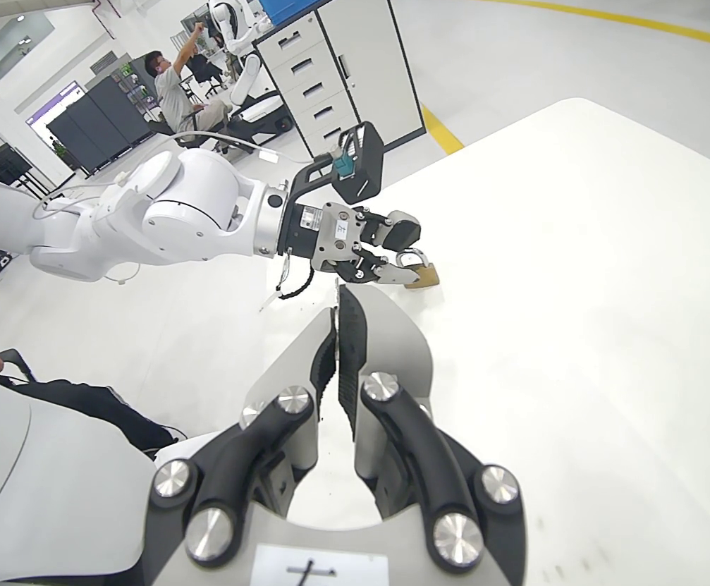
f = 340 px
The photo places pixel (672, 451) at a depth of 0.8 ft.
The photo places pixel (519, 350) at a depth of 1.1 ft.
The photo places pixel (507, 77) at a depth of 7.8 ft.
The photo places pixel (538, 84) at a depth of 7.1 ft.
